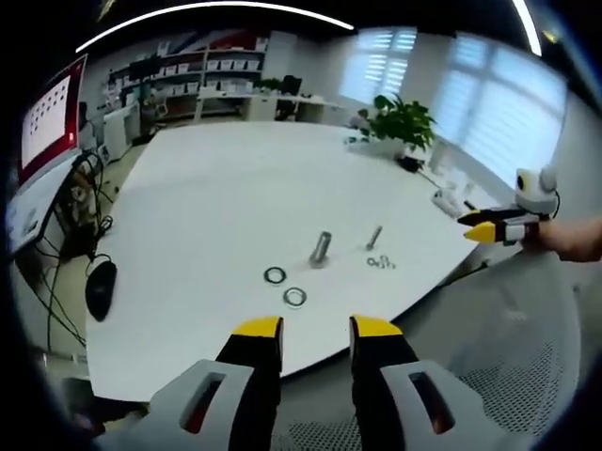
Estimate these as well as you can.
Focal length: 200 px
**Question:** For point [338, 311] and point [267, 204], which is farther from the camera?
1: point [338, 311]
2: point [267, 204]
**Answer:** 2

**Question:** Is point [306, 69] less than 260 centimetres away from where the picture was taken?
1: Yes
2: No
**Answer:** 2

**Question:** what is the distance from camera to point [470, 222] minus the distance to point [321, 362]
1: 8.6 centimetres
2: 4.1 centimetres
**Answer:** 2

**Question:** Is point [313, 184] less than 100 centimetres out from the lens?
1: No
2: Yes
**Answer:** 2

